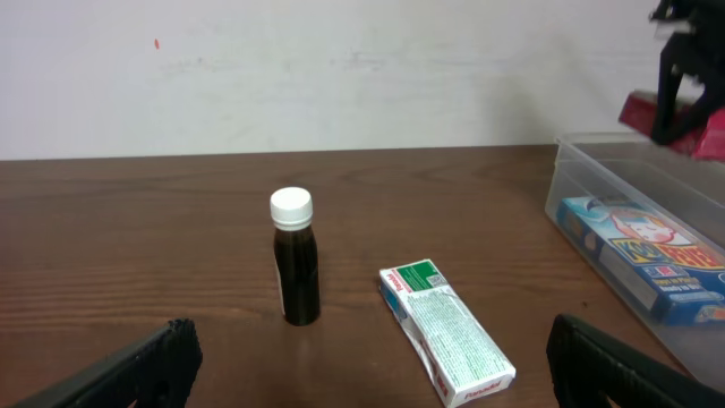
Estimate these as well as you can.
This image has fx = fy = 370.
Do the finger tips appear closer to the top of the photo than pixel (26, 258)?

no

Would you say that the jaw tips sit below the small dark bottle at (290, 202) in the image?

yes

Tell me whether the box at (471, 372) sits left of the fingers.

no

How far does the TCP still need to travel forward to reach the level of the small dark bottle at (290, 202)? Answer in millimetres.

161 millimetres

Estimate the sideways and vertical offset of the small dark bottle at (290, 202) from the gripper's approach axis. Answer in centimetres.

5.2 centimetres to the left / 4.0 centimetres down

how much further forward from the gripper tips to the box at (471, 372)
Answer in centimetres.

9.7 centimetres

